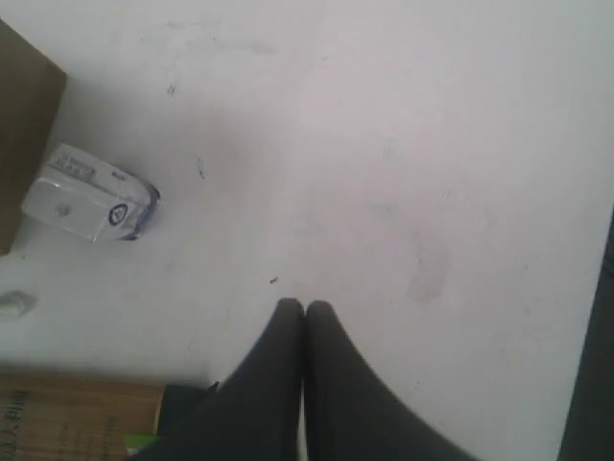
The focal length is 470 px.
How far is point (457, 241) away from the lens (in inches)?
15.11

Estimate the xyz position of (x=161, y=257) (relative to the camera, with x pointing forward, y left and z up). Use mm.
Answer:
(362, 110, -37)

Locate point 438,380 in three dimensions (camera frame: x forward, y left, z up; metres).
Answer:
(0.374, -0.104, -0.134)

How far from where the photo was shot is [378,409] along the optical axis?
73 mm

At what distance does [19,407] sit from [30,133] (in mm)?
187

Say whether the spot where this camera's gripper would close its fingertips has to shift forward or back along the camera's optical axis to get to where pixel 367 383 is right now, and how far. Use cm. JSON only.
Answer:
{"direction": "back", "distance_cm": 3.9}

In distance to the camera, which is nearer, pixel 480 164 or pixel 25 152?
pixel 25 152

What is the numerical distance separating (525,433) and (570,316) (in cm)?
10.0

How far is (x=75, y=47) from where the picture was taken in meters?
0.369

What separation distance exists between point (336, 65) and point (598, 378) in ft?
1.085

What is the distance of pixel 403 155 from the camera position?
1.264 feet

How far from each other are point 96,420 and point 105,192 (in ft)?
0.545

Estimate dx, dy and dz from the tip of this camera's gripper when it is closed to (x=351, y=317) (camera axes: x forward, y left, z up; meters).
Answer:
(0.251, -0.036, -0.053)

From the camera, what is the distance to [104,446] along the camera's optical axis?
12.60 inches

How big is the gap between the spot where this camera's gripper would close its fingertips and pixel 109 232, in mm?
188

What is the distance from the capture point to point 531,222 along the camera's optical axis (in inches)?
15.40

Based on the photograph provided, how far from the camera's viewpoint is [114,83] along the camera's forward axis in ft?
1.212

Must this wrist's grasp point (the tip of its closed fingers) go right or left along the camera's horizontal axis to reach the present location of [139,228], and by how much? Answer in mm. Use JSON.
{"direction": "left", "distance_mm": 113}

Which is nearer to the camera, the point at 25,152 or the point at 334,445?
the point at 334,445

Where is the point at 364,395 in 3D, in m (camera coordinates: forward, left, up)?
(0.077, -0.009, -0.030)

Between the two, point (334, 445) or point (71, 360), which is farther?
point (71, 360)

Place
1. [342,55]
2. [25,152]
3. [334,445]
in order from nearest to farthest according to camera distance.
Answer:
[334,445], [25,152], [342,55]

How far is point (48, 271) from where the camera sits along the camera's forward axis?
353 millimetres

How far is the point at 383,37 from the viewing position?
0.392 metres

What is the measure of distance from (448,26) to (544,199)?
16.4cm

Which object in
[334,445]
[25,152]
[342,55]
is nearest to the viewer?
[334,445]

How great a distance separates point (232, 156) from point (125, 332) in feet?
0.510
